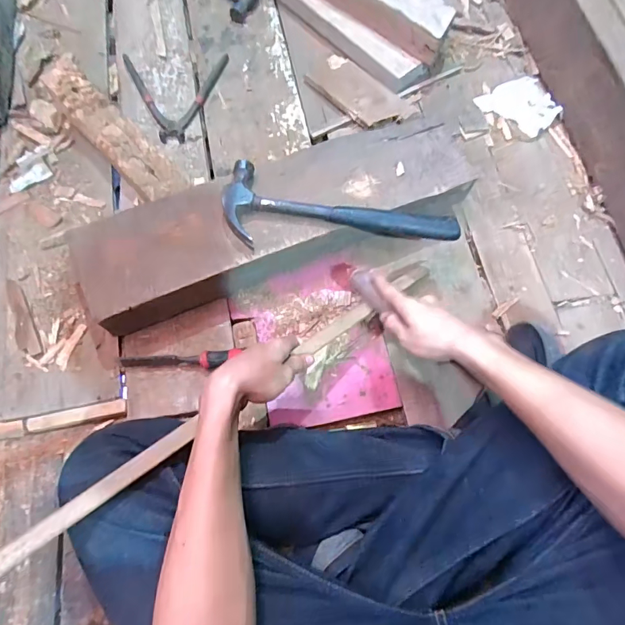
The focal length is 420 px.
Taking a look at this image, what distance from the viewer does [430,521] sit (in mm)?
429

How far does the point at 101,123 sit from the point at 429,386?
660mm

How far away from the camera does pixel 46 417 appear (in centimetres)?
58.2

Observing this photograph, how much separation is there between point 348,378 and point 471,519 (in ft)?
0.801

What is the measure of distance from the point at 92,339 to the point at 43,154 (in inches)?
13.73

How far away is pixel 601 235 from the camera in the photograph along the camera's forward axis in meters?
0.710

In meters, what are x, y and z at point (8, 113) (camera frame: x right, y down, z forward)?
(-0.524, -0.343, 0.730)

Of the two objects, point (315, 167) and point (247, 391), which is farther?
point (315, 167)

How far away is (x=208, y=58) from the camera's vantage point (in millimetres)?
809

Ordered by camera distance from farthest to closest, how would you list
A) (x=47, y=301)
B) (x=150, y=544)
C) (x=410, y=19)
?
(x=410, y=19)
(x=47, y=301)
(x=150, y=544)

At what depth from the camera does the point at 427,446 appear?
0.488 m

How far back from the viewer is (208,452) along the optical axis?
36.7 cm

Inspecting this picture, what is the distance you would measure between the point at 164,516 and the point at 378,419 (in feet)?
1.090

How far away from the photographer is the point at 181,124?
2.404 ft

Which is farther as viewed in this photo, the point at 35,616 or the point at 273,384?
the point at 35,616

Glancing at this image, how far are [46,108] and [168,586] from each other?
781mm

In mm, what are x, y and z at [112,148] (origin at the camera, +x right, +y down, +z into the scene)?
(-309, -253, 653)

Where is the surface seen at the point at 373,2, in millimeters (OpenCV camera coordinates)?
(111, -566, 774)

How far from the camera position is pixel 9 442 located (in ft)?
1.886

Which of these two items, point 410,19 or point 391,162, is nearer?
point 391,162

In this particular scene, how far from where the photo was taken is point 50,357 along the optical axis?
60.2 cm

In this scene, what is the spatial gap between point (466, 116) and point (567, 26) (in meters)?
0.229

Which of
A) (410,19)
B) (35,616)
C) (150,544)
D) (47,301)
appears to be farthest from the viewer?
(410,19)
